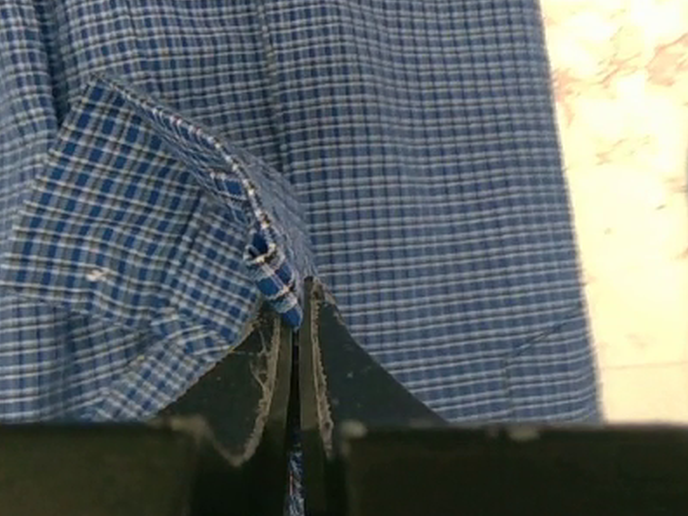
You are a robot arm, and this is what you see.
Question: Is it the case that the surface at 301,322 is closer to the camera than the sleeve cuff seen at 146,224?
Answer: Yes.

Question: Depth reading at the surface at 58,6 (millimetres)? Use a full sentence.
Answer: The surface at 58,6 appears at a camera distance of 274mm.

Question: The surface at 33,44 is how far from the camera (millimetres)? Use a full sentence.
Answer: The surface at 33,44 sits 261mm from the camera.

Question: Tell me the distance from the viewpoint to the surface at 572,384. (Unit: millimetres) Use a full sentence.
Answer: The camera is separated from the surface at 572,384 by 334mm.

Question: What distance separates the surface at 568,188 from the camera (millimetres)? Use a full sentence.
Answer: The surface at 568,188 sits 345mm from the camera.

